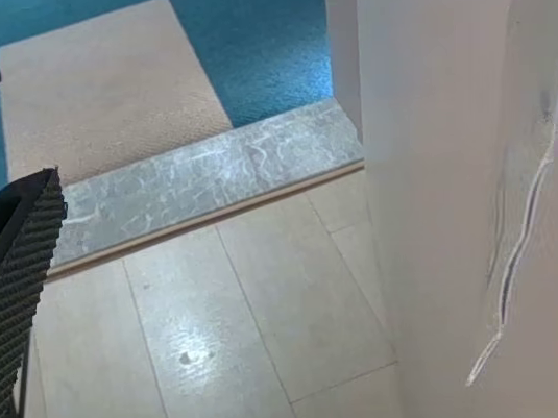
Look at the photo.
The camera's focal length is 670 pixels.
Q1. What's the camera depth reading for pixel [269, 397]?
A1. Its depth is about 3.6 feet.

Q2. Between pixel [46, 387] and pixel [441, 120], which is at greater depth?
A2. Pixel [46, 387] is the farther one.

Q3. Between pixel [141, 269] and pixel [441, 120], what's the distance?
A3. Roughly 3.0 feet.

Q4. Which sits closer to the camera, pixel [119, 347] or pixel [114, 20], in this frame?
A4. Pretty sure it's pixel [119, 347].

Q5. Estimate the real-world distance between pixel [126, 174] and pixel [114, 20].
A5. They're about 2.3 feet apart.

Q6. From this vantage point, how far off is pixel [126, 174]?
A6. 4.9 feet from the camera.

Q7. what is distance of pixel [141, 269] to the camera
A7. I'd estimate 4.4 feet.

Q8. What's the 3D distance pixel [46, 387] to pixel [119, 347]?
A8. That's roughly 0.5 feet.

